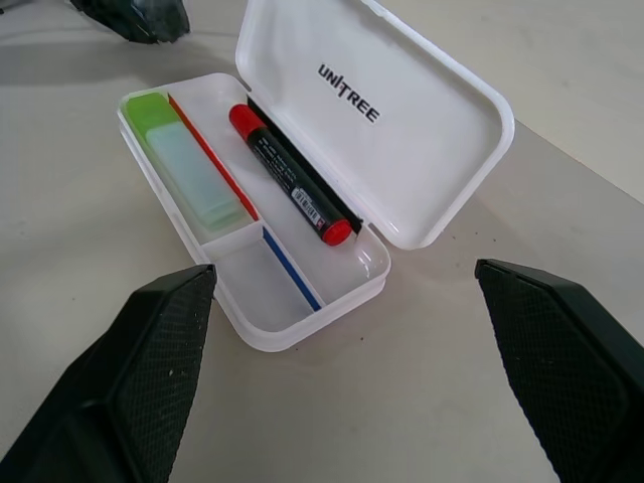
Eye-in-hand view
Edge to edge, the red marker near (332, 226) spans 1.6 centimeters.
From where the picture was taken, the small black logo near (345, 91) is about 23.7 centimeters away.
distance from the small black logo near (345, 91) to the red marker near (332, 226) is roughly 8.4 centimeters
